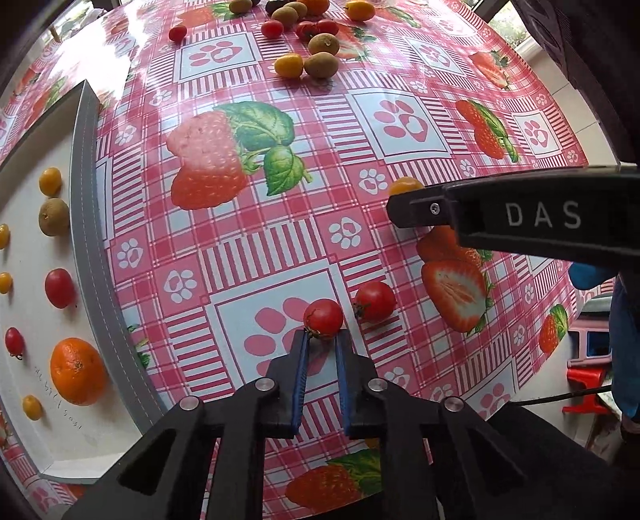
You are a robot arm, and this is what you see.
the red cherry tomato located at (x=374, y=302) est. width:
2 cm
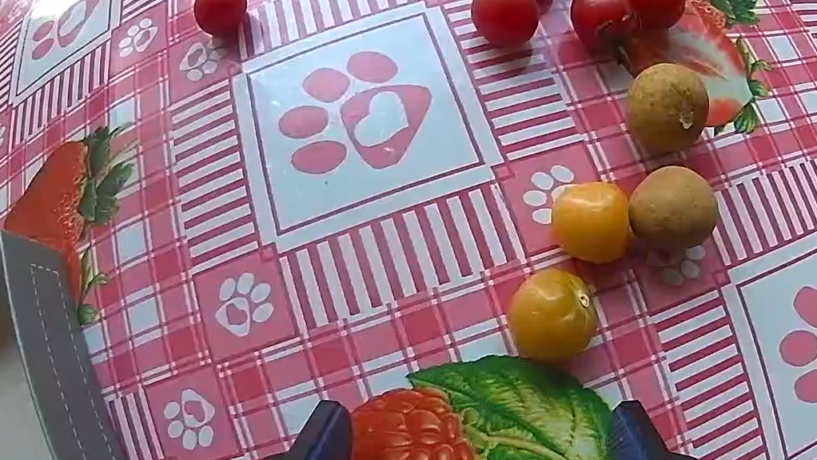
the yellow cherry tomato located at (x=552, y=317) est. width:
2 cm
